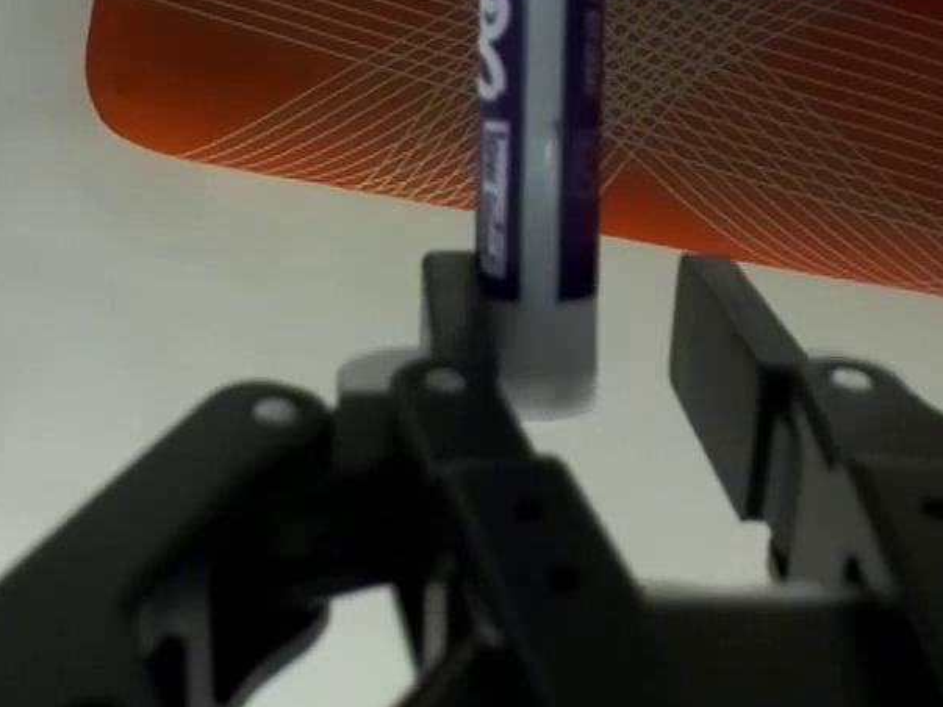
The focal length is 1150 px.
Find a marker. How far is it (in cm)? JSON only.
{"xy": [543, 58], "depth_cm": 15.4}
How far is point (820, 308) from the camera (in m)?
1.150
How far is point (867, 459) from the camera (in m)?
0.106
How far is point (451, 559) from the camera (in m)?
0.097
